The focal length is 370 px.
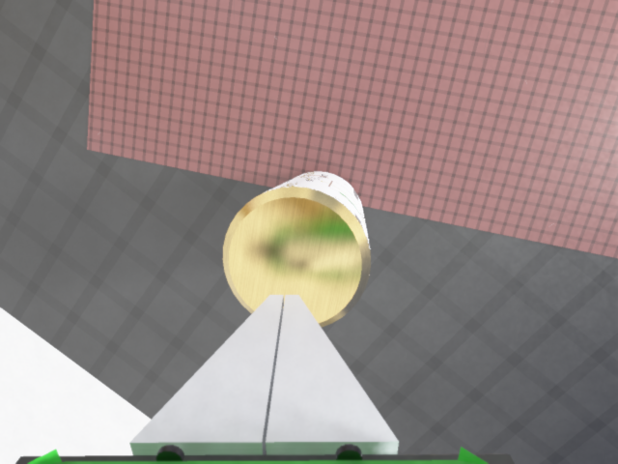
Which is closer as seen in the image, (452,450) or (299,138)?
(299,138)

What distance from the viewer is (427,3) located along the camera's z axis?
239 millimetres

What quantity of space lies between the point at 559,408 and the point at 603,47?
10.29 inches

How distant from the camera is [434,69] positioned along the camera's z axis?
0.247 m

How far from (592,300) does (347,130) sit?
0.713ft

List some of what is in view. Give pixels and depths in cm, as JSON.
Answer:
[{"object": "can", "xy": [300, 246], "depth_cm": 15.7}]

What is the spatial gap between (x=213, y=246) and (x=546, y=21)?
275mm

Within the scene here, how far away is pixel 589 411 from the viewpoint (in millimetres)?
288

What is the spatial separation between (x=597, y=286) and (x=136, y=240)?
1.153ft

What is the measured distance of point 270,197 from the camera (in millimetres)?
155

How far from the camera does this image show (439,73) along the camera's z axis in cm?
24.7

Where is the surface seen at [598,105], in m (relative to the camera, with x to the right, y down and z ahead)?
(0.189, -0.082, 0.241)

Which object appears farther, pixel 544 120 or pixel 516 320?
pixel 516 320

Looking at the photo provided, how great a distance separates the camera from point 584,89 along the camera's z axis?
240mm

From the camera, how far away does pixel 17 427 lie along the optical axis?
134.7 centimetres

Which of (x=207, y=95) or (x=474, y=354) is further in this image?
(x=474, y=354)

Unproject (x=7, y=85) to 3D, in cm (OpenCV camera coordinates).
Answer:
(-23.2, -11.3, 28.4)

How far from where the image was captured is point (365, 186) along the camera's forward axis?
26.9 centimetres
